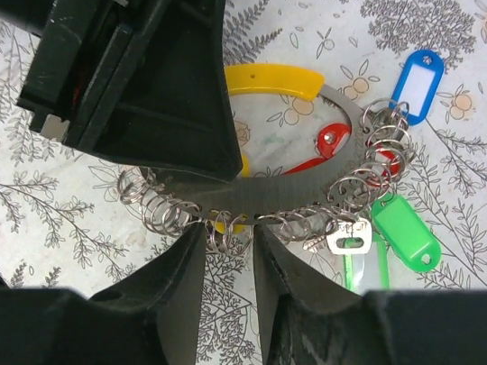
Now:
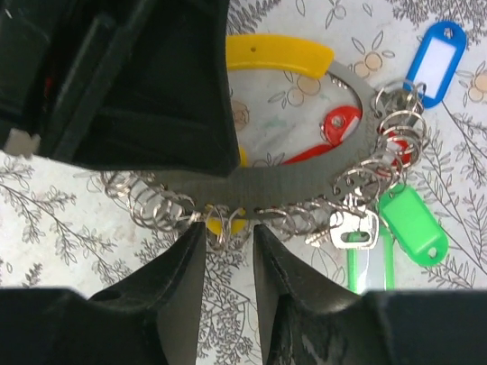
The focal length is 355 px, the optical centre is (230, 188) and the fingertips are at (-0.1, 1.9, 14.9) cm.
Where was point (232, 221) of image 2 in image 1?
[234, 225]
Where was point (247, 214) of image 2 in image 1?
[248, 219]
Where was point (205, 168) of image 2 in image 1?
[209, 170]
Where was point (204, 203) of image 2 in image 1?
[208, 209]
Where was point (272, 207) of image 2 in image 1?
[271, 213]
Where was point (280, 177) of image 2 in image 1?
[278, 186]
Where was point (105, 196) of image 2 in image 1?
[119, 205]
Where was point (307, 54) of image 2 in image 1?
[300, 79]
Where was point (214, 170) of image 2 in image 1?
[217, 173]
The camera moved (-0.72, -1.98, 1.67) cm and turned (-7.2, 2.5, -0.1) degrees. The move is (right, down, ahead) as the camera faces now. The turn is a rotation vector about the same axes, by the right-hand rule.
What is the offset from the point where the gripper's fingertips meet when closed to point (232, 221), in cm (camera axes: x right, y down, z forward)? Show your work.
Same point in image 1: (234, 225)
Lens distortion: small
Corrected for the turn = (234, 225) rotated by (7.2, -2.5, 0.1) degrees = (218, 180)
Parallax in y = 180 − 221 = -41 px
Pixels from centre = 180 − 188 = -8 px
Depth = (focal length × move down − pixels from centre × move ahead) / parallax = (355 × (-1.98) − (-8) × 1.67) / (-41) = (-702.9 − (-13.36)) / (-41) = -689.54 / (-41) = 16.8 cm
Right of the camera = (x − centre x) × depth / focal length = (232 − 230) × 16.8 / 355 = 0.1 cm
Down from the camera = (y − centre y) × depth / focal length = (221 − 188) × 16.8 / 355 = 1.6 cm
Offset = (right, down, depth) − fingertips = (0.1, 1.6, 16.8) − (-0.1, 1.9, 14.9) = (0.2, -0.3, 1.9) cm
If I closed now, would that point be between the fingertips? maybe
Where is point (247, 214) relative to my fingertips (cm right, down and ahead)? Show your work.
Same point in image 1: (248, 219)
Lens distortion: small
Corrected for the turn = (248, 219) rotated by (7.2, -2.5, 0.1) degrees = (232, 174)
Parallax in y = 174 − 214 = -40 px
Pixels from centre = 174 − 188 = -14 px
Depth = (focal length × move down − pixels from centre × move ahead) / parallax = (355 × (-1.98) − (-14) × 1.67) / (-40) = (-702.9 − (-23.38)) / (-40) = -679.52 / (-40) = 17.0 cm
Right of the camera = (x − centre x) × depth / focal length = (247 − 230) × 17.0 / 355 = 0.8 cm
Down from the camera = (y − centre y) × depth / focal length = (214 − 188) × 17.0 / 355 = 1.2 cm
Offset = (right, down, depth) − fingertips = (0.8, 1.2, 17.0) − (-0.1, 1.9, 14.9) = (0.9, -0.7, 2.1) cm
If I closed now, would that point be between the fingertips? no
